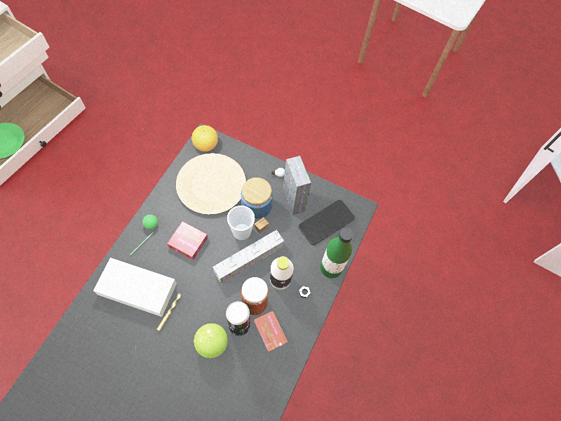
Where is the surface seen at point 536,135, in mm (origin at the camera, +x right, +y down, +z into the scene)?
(1262, -369, 2305)

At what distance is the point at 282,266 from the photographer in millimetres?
1104

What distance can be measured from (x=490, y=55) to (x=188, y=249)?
2.119 metres

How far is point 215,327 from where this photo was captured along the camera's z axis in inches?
43.41

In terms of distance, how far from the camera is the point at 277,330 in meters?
1.168

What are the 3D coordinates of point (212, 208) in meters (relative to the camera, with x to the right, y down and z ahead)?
(-0.190, -0.005, 1.294)

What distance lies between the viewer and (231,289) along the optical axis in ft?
3.969

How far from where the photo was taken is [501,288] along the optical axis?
1950 mm

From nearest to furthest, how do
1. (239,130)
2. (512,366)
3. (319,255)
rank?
(319,255) → (512,366) → (239,130)

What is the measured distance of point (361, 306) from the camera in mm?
1887

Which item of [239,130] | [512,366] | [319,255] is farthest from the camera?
[239,130]

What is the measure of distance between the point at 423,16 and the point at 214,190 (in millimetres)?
1940

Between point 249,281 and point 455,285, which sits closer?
point 249,281

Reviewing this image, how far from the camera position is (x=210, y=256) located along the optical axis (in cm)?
124.6

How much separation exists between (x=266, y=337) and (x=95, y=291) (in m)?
0.438

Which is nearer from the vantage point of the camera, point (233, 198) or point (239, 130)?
point (233, 198)

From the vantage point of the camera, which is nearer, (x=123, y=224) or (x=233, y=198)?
(x=233, y=198)

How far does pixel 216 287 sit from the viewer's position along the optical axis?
121.0 cm

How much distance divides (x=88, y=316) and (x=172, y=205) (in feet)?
1.173

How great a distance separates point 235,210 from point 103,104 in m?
1.375

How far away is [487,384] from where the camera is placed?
1.779m

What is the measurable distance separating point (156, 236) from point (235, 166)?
11.82 inches

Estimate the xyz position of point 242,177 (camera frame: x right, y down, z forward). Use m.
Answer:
(-0.110, -0.096, 1.340)
